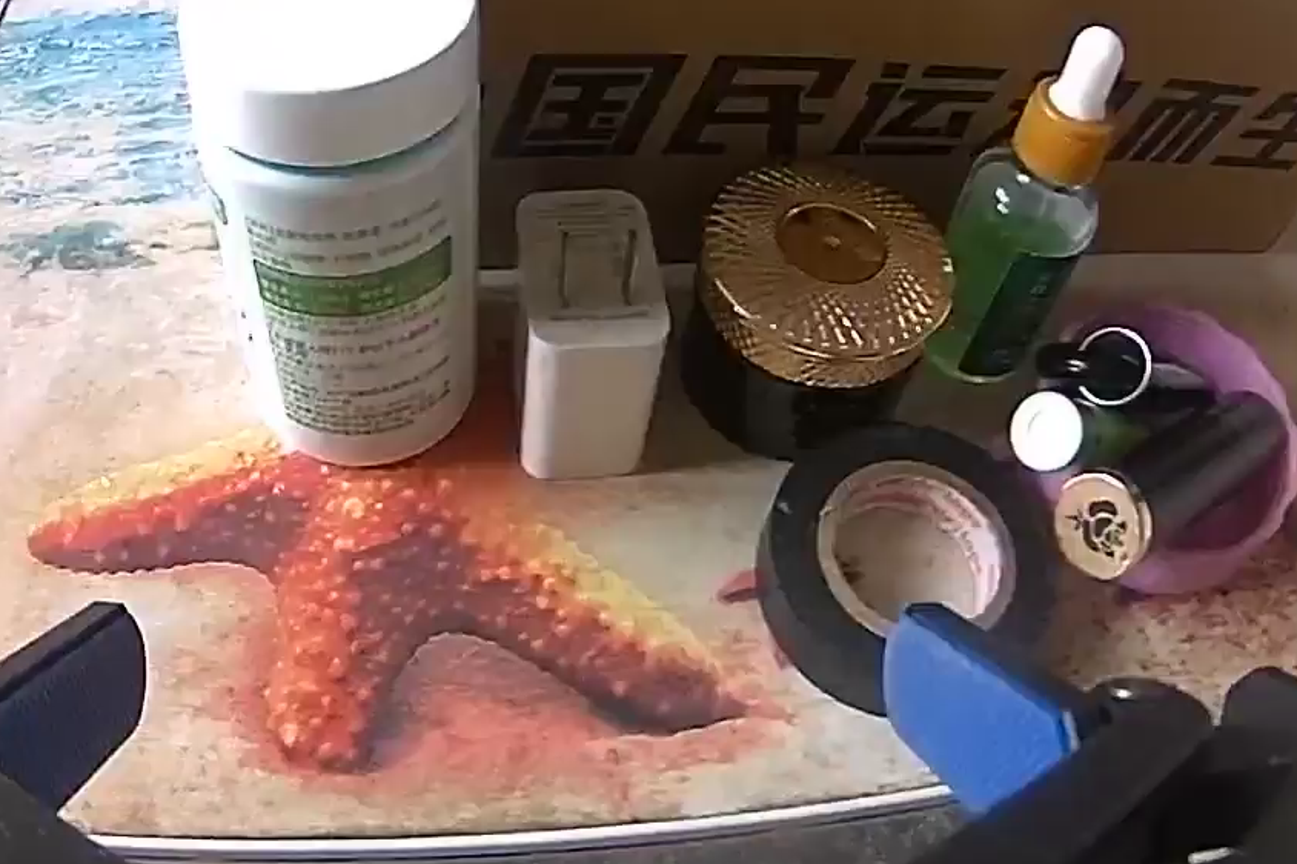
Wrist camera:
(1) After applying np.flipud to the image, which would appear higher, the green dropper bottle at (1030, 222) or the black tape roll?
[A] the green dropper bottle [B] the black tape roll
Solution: B
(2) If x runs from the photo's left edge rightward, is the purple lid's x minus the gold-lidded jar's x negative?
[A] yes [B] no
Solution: B
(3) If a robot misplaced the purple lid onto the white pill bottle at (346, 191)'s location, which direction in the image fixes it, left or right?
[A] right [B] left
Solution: A
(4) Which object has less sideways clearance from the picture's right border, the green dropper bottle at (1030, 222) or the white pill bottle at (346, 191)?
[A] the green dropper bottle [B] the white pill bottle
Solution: A
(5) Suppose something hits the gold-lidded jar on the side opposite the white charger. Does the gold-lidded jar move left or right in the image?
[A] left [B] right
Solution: A
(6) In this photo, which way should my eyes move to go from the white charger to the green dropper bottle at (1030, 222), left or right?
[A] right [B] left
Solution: A
